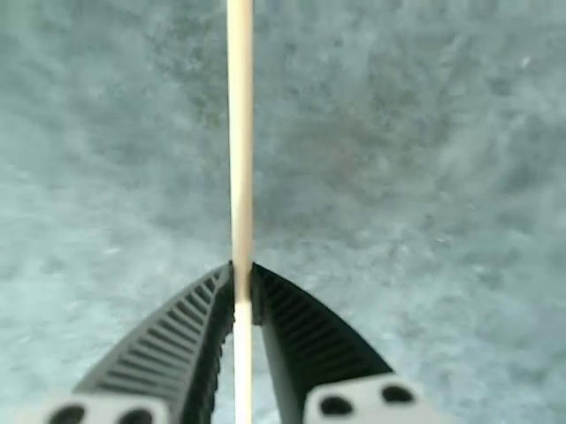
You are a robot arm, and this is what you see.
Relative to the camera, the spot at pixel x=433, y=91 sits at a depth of 114 millimeters.
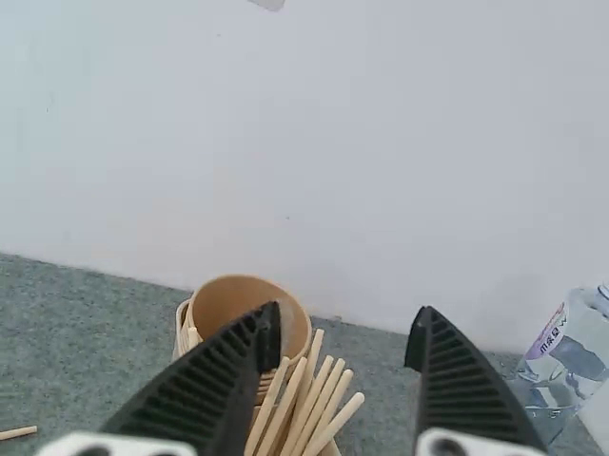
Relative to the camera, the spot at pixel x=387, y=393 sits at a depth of 468 millimeters.
